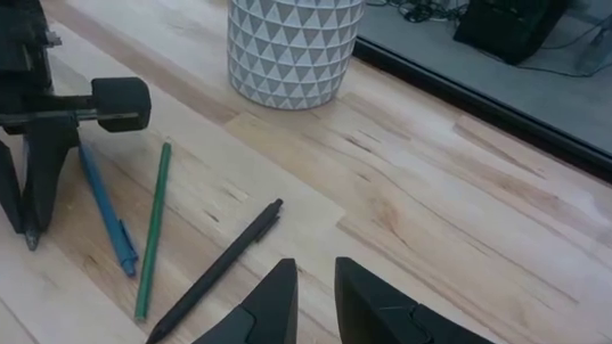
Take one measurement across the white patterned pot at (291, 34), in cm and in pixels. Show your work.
Real span ≈ 12.1 cm
Edges: (229, 54), (350, 54)
Apparent span = 350 − 229 = 121 px
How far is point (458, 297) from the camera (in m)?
0.275
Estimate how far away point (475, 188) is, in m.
0.353
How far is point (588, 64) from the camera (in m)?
2.515
